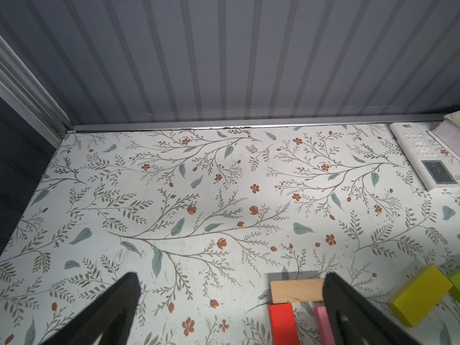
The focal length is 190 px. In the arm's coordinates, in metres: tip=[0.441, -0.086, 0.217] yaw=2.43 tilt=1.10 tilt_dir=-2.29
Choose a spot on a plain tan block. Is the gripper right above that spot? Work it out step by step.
Plain tan block: pixel (288, 291)
Going straight down, the gripper lands at: (226, 306)
Error right in the image ≈ 0.083 m
Error up in the image ≈ 0.016 m
Image right, in the arm's axes = (cos(yaw), sin(yaw)) = (cos(2.43), sin(2.43)) = (-0.757, 0.653)
Image up, in the arm's axes = (-sin(yaw), cos(yaw)) = (-0.653, -0.757)
Move = error right × image right + error up × image up = 0.083 × (-0.757, 0.653) + 0.016 × (-0.653, -0.757) = (-0.073, 0.042) m
Target = tip + move = (0.441, -0.086) + (-0.073, 0.042) = (0.368, -0.044) m
Length of the move = √((-0.073)² + 0.042²) = 0.084 m
Lined up (within 0.02 m)? 0.084 ≥ 0.02, so no
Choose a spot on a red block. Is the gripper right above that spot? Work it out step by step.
Red block: pixel (283, 319)
Going straight down, the gripper lands at: (226, 306)
Error right in the image ≈ 0.070 m
Error up in the image ≈ -0.012 m
Image right, in the arm's axes = (cos(yaw), sin(yaw)) = (cos(2.43), sin(2.43)) = (-0.757, 0.653)
Image up, in the arm's axes = (-sin(yaw), cos(yaw)) = (-0.653, -0.757)
Move = error right × image right + error up × image up = 0.070 × (-0.757, 0.653) + (-0.012) × (-0.653, -0.757) = (-0.045, 0.055) m
Target = tip + move = (0.441, -0.086) + (-0.045, 0.055) = (0.396, -0.031) m
Length of the move = √((-0.045)² + 0.055²) = 0.071 m
Lined up (within 0.02 m)? 0.071 ≥ 0.02, so no
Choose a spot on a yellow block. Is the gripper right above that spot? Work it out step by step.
Yellow block: pixel (426, 288)
Going straight down, the gripper lands at: (226, 306)
Error right in the image ≈ 0.269 m
Error up in the image ≈ 0.020 m
Image right, in the arm's axes = (cos(yaw), sin(yaw)) = (cos(2.43), sin(2.43)) = (-0.757, 0.653)
Image up, in the arm's axes = (-sin(yaw), cos(yaw)) = (-0.653, -0.757)
Move = error right × image right + error up × image up = 0.269 × (-0.757, 0.653) + 0.020 × (-0.653, -0.757) = (-0.217, 0.161) m
Target = tip + move = (0.441, -0.086) + (-0.217, 0.161) = (0.224, 0.075) m
Length of the move = √((-0.217)² + 0.161²) = 0.270 m
Lined up (within 0.02 m)? 0.270 ≥ 0.02, so no
